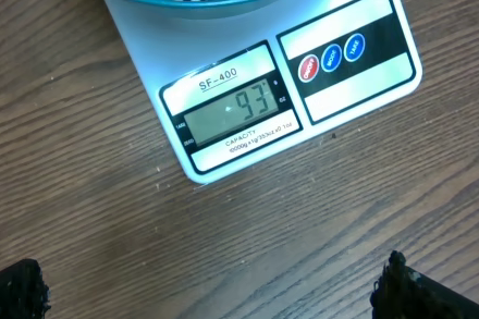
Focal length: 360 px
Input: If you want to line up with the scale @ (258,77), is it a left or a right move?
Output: right
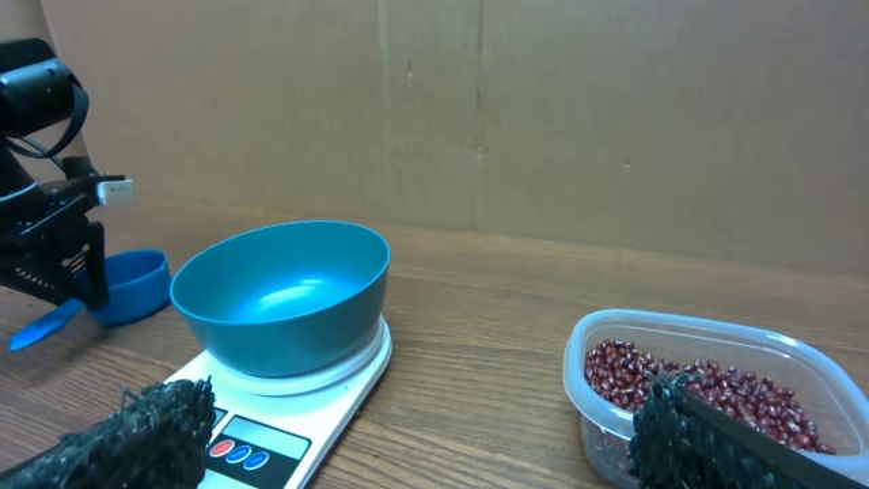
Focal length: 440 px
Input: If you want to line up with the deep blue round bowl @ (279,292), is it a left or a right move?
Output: left
